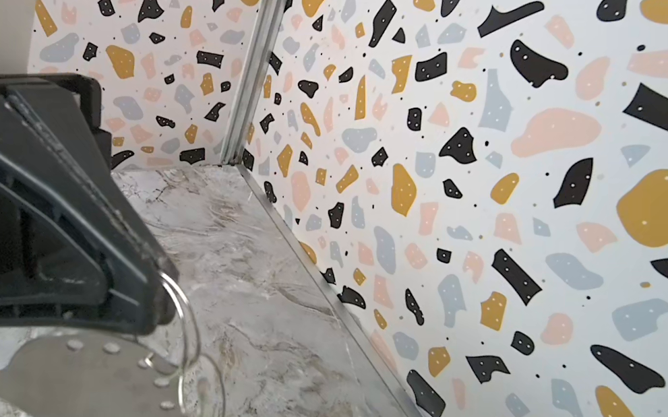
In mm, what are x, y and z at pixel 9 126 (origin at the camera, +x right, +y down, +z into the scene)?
(-83, -20, 100)

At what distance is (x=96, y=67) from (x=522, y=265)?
64.1 cm

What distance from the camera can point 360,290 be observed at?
0.71 metres

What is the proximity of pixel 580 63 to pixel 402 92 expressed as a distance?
194mm

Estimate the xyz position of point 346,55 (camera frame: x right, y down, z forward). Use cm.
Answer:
(1.3, -21.1, 68.9)

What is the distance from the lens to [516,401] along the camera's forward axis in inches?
21.96

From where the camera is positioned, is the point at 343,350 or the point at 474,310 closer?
the point at 474,310

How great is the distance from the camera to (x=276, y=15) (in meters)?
0.79

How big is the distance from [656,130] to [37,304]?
487 mm

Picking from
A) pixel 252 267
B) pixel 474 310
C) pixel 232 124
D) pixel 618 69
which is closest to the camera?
pixel 618 69

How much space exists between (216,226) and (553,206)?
1.449 feet

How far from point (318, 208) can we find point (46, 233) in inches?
25.50

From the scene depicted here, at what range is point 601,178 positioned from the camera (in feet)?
1.59

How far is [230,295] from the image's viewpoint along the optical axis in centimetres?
62.1

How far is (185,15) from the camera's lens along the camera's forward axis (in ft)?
2.33

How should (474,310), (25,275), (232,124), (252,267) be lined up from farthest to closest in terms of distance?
(232,124) → (252,267) → (474,310) → (25,275)

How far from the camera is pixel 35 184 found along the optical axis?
9.3 cm

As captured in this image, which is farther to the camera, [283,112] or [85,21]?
[283,112]

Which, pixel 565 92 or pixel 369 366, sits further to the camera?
pixel 369 366

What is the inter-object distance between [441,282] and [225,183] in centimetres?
40.4

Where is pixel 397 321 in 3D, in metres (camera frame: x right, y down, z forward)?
(0.075, 0.141, 0.664)

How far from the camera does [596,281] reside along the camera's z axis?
49.7cm

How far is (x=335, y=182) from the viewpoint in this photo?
2.387ft
